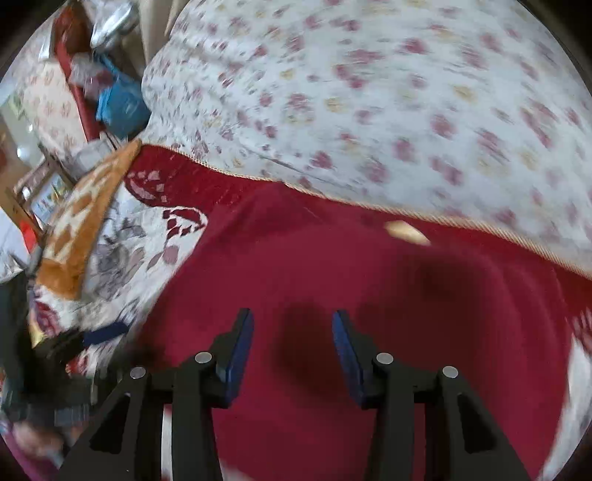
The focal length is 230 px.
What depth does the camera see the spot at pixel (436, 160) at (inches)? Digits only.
8.2
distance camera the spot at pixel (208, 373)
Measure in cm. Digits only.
7.1
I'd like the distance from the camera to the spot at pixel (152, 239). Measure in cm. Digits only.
35.2
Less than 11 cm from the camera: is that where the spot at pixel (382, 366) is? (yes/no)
yes
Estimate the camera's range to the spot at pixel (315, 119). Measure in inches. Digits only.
10.6
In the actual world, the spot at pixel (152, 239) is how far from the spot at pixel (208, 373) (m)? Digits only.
0.363
